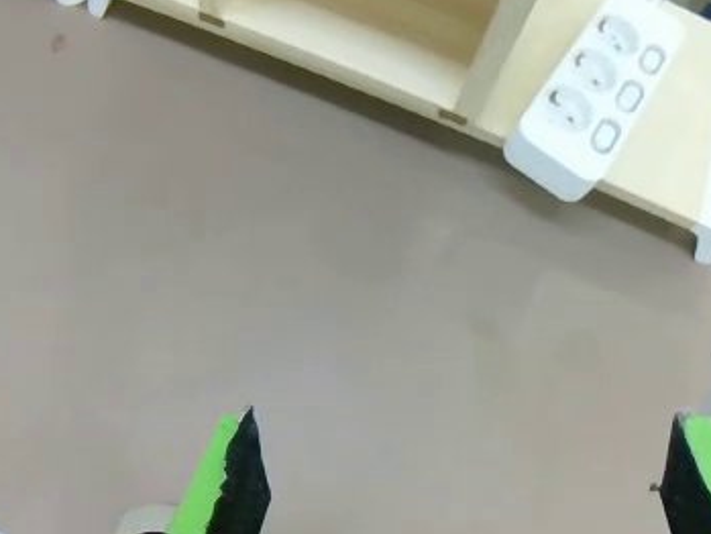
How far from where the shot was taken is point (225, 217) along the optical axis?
541mm

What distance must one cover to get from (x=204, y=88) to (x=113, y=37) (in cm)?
9.7

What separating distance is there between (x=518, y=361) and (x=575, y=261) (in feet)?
0.304

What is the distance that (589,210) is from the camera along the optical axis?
0.567m

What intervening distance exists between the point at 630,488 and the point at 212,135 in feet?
1.354

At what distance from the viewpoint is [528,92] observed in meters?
0.531

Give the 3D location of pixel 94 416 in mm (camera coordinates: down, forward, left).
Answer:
(105, 490, 183)

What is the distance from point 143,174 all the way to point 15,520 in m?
0.272

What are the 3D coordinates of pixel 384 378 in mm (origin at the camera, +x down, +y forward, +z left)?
(78, 516, -19)

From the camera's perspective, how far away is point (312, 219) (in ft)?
1.789

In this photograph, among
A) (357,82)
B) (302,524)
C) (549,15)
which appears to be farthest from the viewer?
(549,15)

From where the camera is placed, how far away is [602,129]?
19.08 inches

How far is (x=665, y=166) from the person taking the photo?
20.62 inches

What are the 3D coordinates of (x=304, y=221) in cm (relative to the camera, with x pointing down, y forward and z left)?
(-3.3, 54.4, 3.8)

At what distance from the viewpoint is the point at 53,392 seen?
493 millimetres

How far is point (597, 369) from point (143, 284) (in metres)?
0.339

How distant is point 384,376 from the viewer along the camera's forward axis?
20.32 inches

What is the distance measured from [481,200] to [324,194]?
0.395ft

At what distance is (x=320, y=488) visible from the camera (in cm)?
49.0

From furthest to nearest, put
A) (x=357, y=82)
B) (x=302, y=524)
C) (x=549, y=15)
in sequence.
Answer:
(x=549, y=15), (x=357, y=82), (x=302, y=524)

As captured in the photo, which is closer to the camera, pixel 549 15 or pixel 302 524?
pixel 302 524

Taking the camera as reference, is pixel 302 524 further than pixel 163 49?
No

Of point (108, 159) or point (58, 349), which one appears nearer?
point (58, 349)
